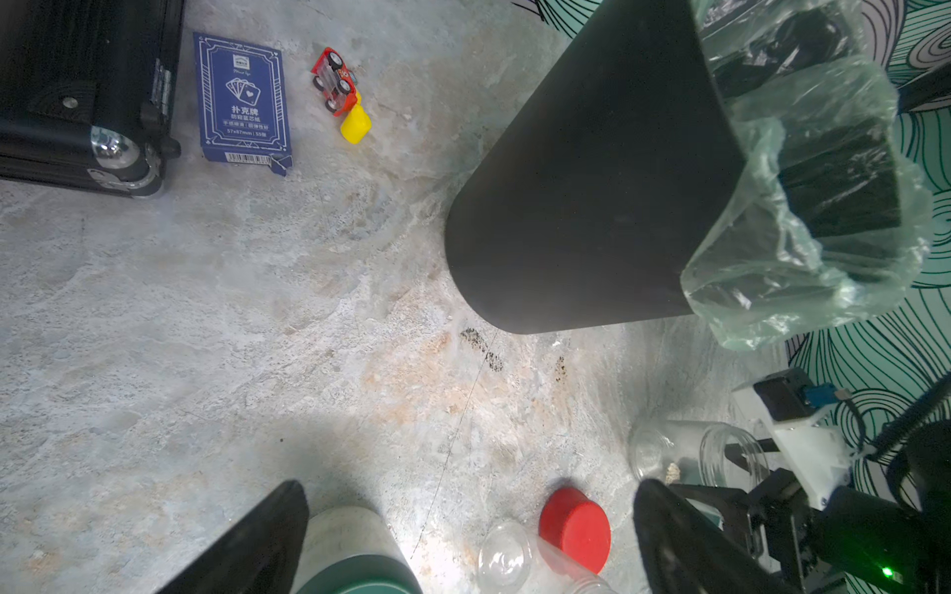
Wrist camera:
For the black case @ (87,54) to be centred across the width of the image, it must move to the right.
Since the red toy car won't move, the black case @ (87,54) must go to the right in the image to meet it.
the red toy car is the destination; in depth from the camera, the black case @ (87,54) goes farther
